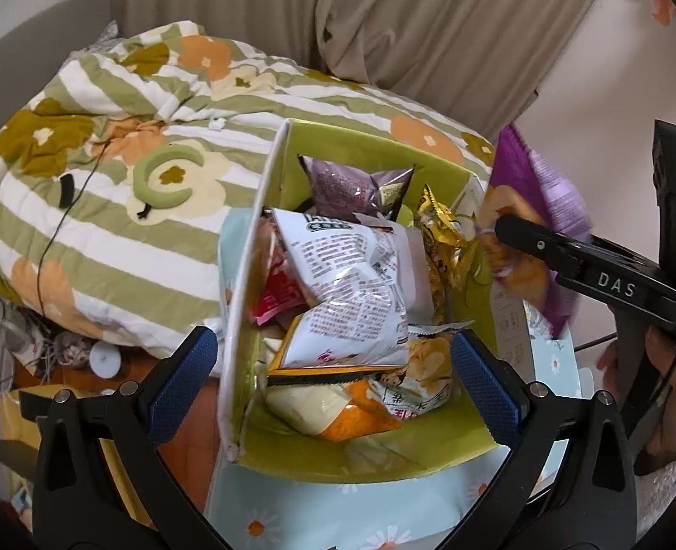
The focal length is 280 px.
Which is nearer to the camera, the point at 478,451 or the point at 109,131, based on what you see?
the point at 478,451

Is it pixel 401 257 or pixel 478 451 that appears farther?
pixel 401 257

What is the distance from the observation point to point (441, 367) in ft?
0.755

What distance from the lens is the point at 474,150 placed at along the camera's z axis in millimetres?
1015

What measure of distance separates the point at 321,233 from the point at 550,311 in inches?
6.08

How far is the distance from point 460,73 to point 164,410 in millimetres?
1530

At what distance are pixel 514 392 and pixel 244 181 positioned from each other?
628 millimetres

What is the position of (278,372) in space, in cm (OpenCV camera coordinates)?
(-3.1, 5.3, 14.2)

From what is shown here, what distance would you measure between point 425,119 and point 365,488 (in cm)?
119.6

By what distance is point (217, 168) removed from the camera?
570 mm

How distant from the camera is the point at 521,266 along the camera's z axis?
15.9cm

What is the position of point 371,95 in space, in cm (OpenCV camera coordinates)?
(13.2, -68.5, 90.9)

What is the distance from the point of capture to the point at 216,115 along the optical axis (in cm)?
63.4

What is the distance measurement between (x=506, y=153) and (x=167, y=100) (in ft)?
2.653

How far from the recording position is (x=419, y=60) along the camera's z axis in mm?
976

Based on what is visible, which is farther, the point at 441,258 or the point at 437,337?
the point at 441,258

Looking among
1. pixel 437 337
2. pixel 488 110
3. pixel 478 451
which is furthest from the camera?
pixel 488 110

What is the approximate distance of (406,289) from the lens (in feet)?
0.760

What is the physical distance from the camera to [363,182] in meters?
0.268

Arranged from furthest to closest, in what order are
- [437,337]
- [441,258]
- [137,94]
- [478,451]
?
1. [137,94]
2. [441,258]
3. [437,337]
4. [478,451]

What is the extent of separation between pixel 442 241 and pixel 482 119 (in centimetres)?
140.1

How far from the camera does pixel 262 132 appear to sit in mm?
671

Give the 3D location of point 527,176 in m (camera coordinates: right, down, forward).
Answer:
(0.109, -0.054, 0.125)
